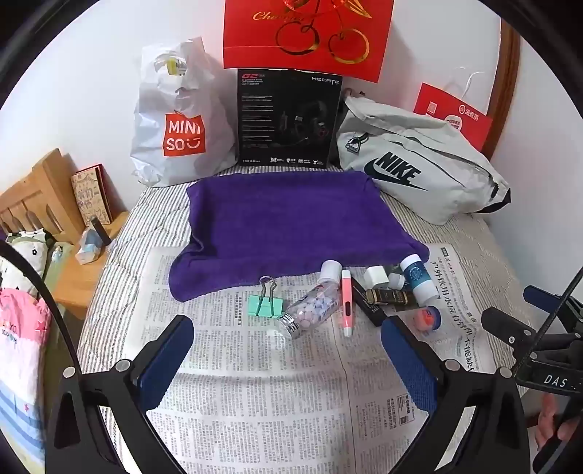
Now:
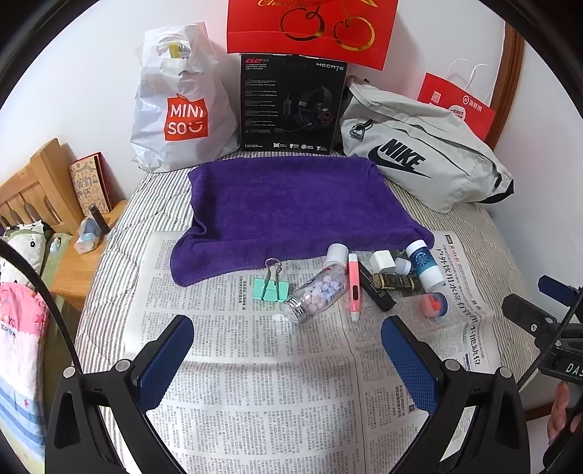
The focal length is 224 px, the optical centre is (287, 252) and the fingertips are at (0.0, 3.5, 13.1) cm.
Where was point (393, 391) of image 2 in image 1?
[384, 404]
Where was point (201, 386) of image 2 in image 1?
[198, 397]
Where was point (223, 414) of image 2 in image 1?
[218, 423]
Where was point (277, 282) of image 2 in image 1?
[272, 299]
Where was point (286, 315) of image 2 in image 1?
[280, 330]
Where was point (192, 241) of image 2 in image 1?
[190, 258]
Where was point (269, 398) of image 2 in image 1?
[262, 410]
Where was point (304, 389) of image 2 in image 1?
[296, 402]
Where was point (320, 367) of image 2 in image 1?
[312, 381]
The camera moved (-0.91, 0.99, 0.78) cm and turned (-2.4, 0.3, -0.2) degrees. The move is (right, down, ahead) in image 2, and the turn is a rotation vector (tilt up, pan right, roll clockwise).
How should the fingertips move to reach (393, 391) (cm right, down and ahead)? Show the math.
In image 1: (384, 404)
Lens distortion: too large to triangulate
Depth ≈ 19.3 cm
Right of the camera ≈ 11.7 cm
Down from the camera ≈ 15.3 cm
Offset = (right, down, depth) − fingertips = (11.7, 15.3, 19.3) − (0.0, 3.5, 13.1) = (11.7, 11.8, 6.2) cm
Would closing now pinch that exact spot? no
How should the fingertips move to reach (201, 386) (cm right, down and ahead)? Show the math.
In image 1: (198, 397)
Lens distortion: too large to triangulate
Depth ≈ 18.6 cm
Right of the camera ≈ -8.8 cm
Down from the camera ≈ 13.5 cm
Offset = (right, down, depth) − fingertips = (-8.8, 13.5, 18.6) − (0.0, 3.5, 13.1) = (-8.8, 10.0, 5.5) cm
Would closing now pinch that exact spot? no
